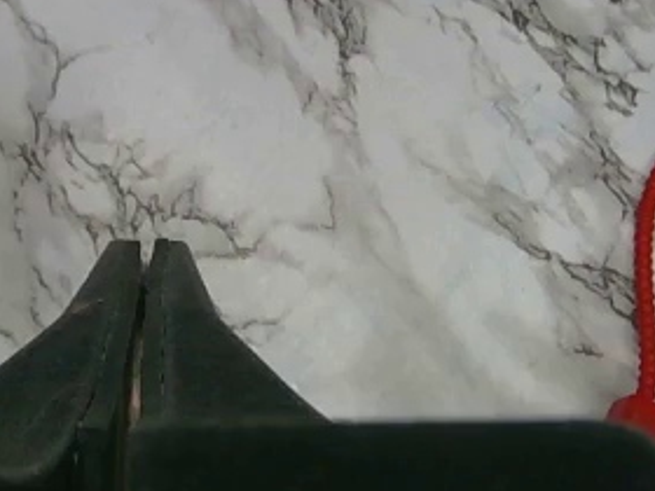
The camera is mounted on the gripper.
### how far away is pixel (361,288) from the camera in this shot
29.5 centimetres from the camera.

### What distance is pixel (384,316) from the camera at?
I'd estimate 29.3 centimetres.

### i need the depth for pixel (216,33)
Maybe 31.7 centimetres.

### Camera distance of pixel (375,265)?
It's 29.7 centimetres away.

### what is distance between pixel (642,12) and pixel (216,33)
Straight line: 14.5 centimetres.

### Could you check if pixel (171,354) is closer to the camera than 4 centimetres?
no

